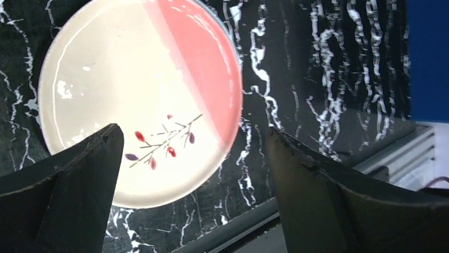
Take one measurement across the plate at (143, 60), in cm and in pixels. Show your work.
Real size ≈ 20.7 cm
Opposite edges: (64, 27), (224, 157)
Size in the image = √((224 − 64)² + (157 − 27)²) = 206 px
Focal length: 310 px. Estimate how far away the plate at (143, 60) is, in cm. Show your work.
Depth = focal length × real size / size in the image = 310 × 20.7 / 206 = 31.2 cm
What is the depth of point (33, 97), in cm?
26.0
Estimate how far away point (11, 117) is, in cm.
25.3
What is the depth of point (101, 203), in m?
0.117
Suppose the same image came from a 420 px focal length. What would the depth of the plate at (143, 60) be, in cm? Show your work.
Depth = focal length × real size / size in the image = 420 × 20.7 / 206 = 42.2 cm
